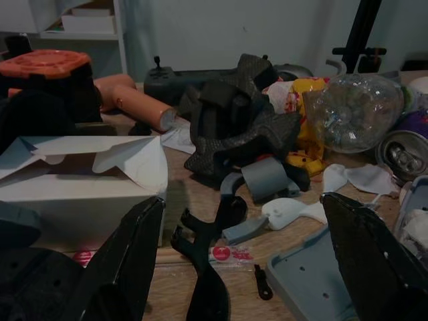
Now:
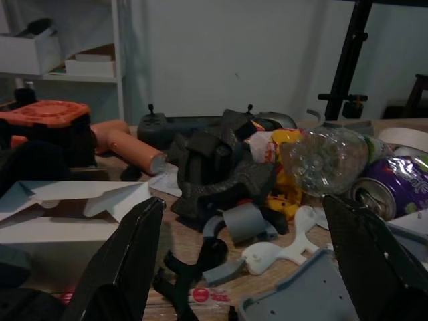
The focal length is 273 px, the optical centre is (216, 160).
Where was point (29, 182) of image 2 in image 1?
[31, 137]
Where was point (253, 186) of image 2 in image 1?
[276, 139]
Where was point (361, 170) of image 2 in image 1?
[394, 123]
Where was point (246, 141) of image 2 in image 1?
[264, 92]
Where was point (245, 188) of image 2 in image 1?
[266, 141]
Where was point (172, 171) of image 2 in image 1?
[184, 127]
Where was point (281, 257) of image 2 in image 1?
[304, 215]
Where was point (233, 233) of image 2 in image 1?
[253, 191]
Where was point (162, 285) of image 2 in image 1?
[181, 243]
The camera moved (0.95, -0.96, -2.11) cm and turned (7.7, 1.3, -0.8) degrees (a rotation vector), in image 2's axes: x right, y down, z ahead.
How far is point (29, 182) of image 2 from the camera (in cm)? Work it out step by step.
In image 1: (31, 137)
Lens distortion: small
Without the rotation = (31, 137) rotated by (-7.7, -1.3, 0.8) degrees = (22, 171)
Parallax in y = 171 - 182 = -11 px
Pixels from centre = 171 - 160 = 11 px
Depth = (focal length * move down - pixels from centre * move ahead) / parallax = (273 * (-0.96) - 11 * (-2.11)) / (-11) = (-262.08 - (-23.21)) / (-11) = -238.87 / (-11) = 21.7 cm
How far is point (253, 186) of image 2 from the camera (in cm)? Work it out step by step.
In image 1: (276, 139)
Lens distortion: small
Without the rotation = (276, 139) rotated by (-7.7, -1.3, 0.8) degrees = (269, 177)
Parallax in x = 269 - 253 = 16 px
Pixels from centre = 269 - 216 = 53 px
Depth = (focal length * move right - pixels from centre * move ahead) / parallax = (273 * 0.95 - 53 * (-2.11)) / 16 = (259.35 - (-111.83)) / 16 = 371.18 / 16 = 23.2 cm
